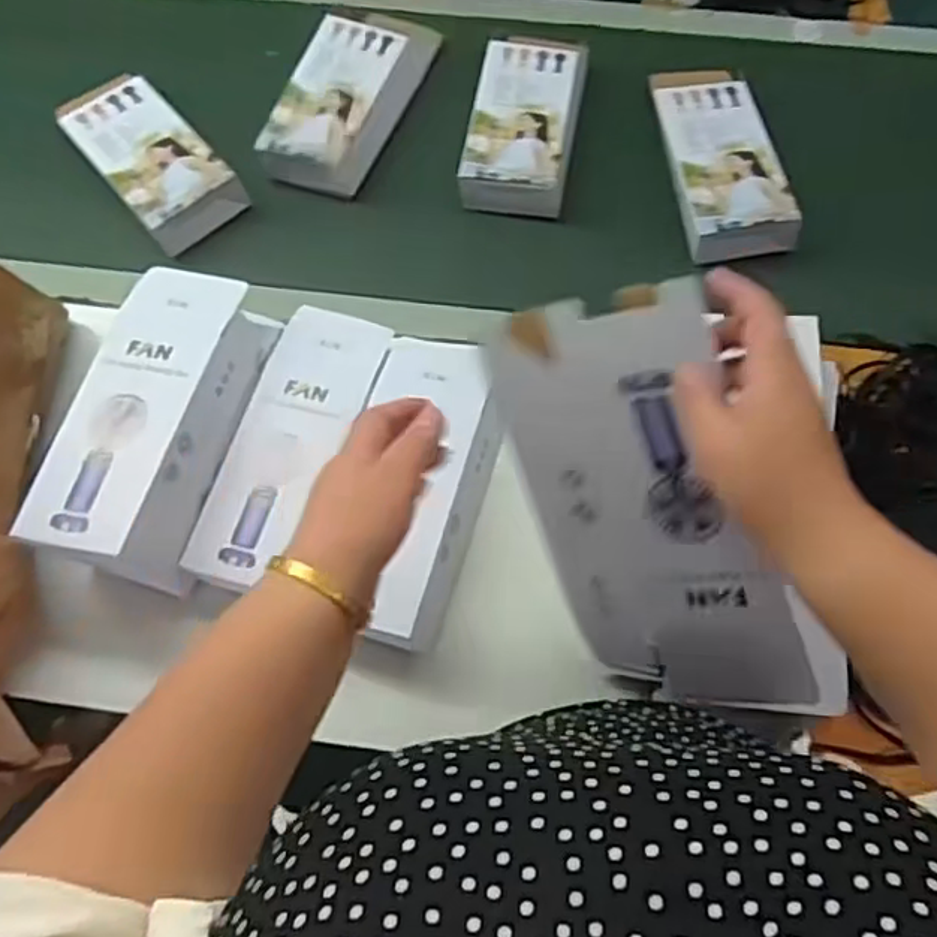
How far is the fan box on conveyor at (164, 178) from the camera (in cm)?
88.7
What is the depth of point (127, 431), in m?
0.67
